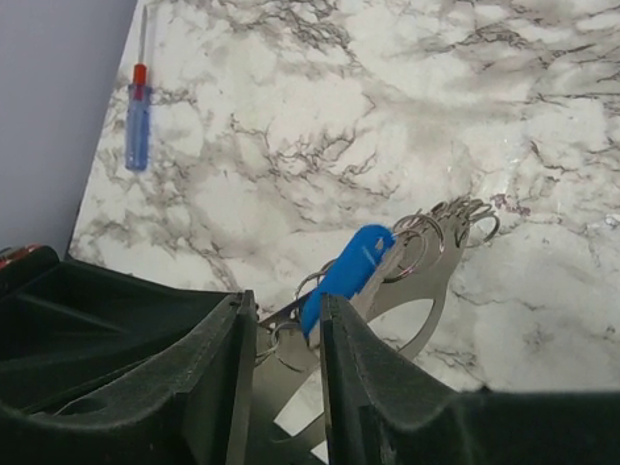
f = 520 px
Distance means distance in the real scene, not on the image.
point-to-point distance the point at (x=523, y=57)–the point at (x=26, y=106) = 57.5 centimetres.
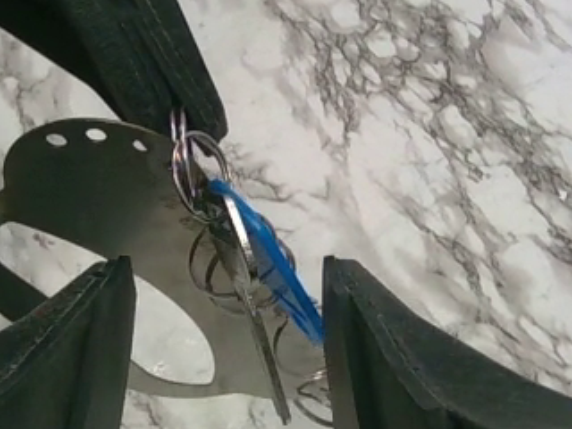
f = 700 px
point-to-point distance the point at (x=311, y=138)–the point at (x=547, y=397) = 40.8 centimetres.
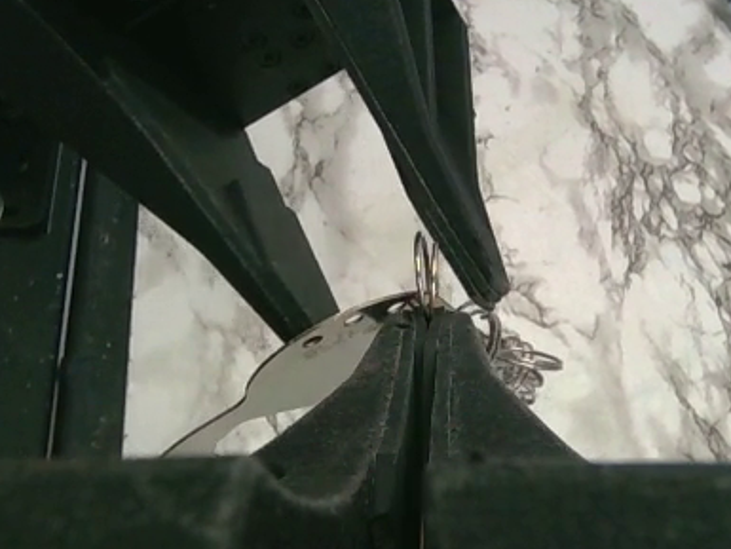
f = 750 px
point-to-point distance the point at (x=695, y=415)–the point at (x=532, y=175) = 18.3 centimetres.
